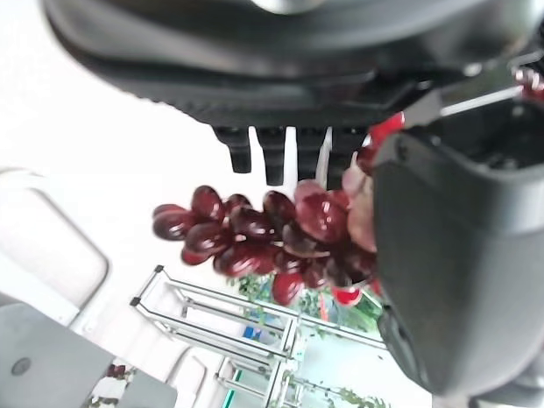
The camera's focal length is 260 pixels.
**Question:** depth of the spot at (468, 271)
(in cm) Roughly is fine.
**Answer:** about 6 cm

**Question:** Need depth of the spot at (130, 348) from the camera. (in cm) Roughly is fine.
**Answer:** about 117 cm

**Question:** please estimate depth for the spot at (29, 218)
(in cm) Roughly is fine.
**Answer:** about 74 cm

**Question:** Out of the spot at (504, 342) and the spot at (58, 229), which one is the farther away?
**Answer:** the spot at (58, 229)

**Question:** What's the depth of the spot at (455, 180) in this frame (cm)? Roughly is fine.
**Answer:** about 5 cm

